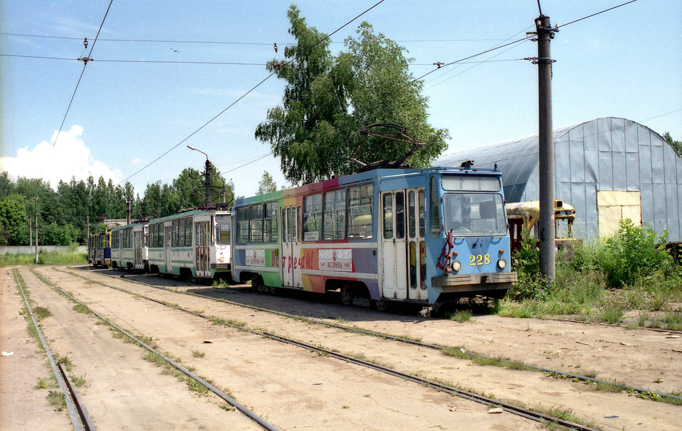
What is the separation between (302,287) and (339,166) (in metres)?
16.3

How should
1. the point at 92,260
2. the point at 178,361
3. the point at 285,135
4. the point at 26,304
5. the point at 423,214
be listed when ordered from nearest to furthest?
the point at 178,361 < the point at 423,214 < the point at 26,304 < the point at 285,135 < the point at 92,260

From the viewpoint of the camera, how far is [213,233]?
2372 cm

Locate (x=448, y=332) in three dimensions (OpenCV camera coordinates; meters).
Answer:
(1.86, 2.04, 10.10)

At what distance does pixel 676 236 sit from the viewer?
97.7ft

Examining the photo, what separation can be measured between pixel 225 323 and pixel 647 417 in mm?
8629

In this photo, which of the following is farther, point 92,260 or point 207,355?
point 92,260

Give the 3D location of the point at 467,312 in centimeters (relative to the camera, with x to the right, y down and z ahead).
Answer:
(256, 196, 1178)

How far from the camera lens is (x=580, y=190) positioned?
27766 mm

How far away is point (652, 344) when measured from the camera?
27.4 feet

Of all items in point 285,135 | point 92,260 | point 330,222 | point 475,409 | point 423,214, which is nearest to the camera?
point 475,409

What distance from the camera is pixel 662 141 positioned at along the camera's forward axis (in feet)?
97.6

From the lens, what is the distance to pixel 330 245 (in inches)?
573

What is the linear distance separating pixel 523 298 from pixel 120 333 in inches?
348

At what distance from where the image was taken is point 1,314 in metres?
15.3

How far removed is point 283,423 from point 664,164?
30.0 metres

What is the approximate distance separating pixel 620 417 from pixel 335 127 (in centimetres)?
2809

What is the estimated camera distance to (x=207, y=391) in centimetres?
664

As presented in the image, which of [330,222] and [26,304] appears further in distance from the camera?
[26,304]

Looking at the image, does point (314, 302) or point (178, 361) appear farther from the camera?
point (314, 302)

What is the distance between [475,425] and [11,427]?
14.2ft

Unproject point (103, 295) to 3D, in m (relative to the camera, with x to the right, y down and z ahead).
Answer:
(-8.42, 2.83, 20.64)

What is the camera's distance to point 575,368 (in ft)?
23.5
